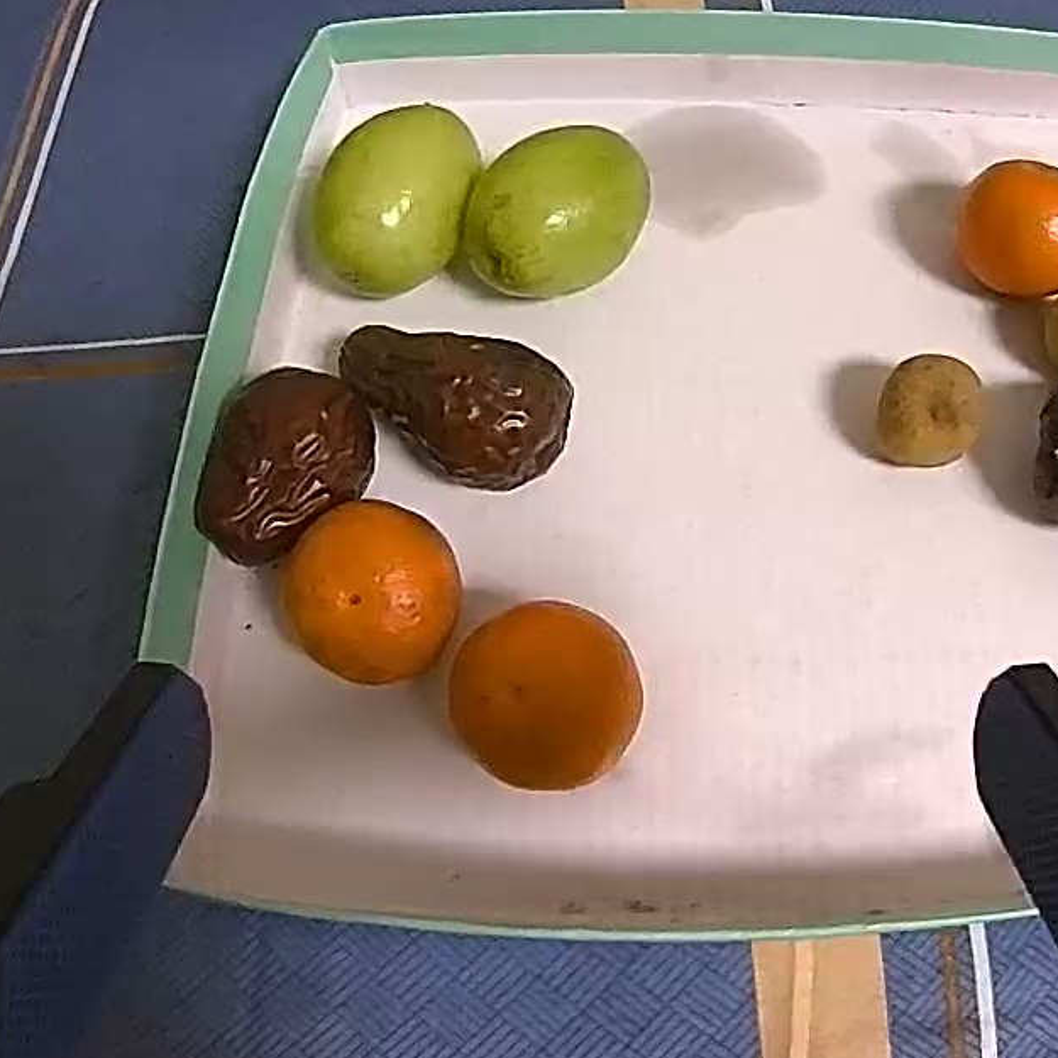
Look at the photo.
If an object at the centre and the small tan fruit near [931, 400] were listed from right to left, would the small tan fruit near [931, 400] be listed after or before the centre object?
=> Before.
If the small tan fruit near [931, 400] slid sideways at a constant speed, which way, left or right, would get it out of the photo later?
=> Left.
